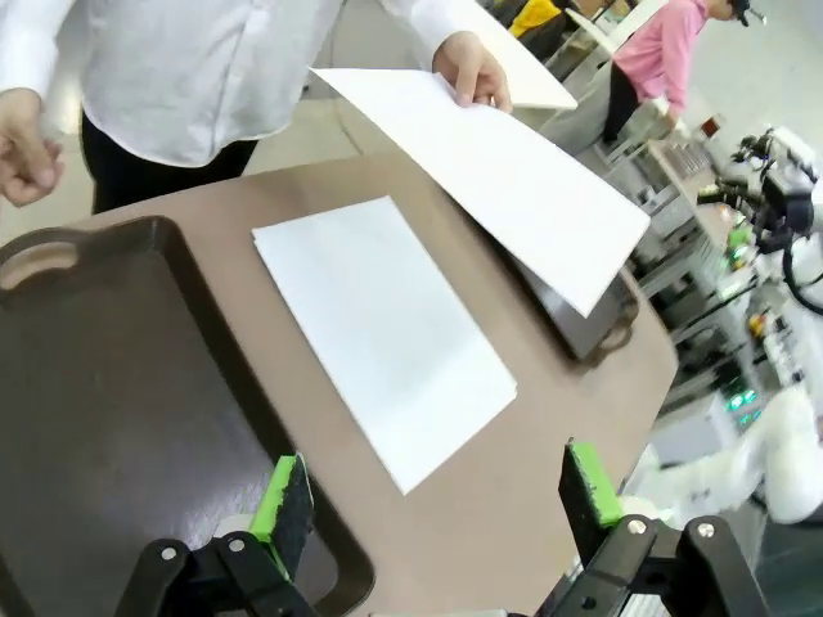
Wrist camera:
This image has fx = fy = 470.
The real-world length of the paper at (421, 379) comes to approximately 310 millimetres.
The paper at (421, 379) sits 502 millimetres from the camera.
